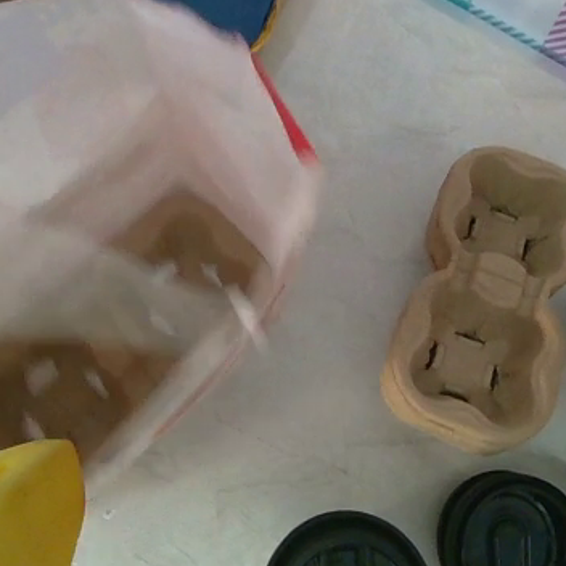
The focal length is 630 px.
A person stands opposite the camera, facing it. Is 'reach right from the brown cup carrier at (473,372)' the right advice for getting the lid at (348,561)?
yes

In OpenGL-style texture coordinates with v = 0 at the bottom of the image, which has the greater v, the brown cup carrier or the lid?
the brown cup carrier

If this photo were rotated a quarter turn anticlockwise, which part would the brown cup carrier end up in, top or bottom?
top

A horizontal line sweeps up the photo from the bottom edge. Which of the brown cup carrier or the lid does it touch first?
the lid

